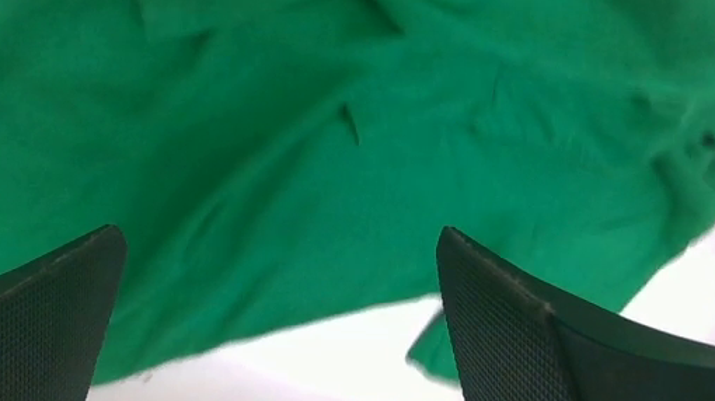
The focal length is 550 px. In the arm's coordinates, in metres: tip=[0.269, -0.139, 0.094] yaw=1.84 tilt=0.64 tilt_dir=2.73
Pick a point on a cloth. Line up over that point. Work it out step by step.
Cloth: at (281, 55)
Going straight down, the gripper lands at: (197, 143)
Gap right in the image ≈ 0.036 m
Gap up in the image ≈ 0.032 m
Image right, in the arm's axes = (cos(yaw), sin(yaw)) = (cos(1.84), sin(1.84)) = (-0.266, 0.964)
Image up, in the arm's axes = (-sin(yaw), cos(yaw)) = (-0.964, -0.266)
Move = gap right · image right + gap up · image up = 0.036 · (-0.266, 0.964) + 0.032 · (-0.964, -0.266) = (-0.040, 0.026) m
Goal = tip + move = (0.269, -0.139) + (-0.040, 0.026) = (0.229, -0.113) m
Distance to move = √((-0.040)² + 0.026²) = 0.048 m
Lined up before moving (within 0.02 m)? 0.048 ≥ 0.02, so no
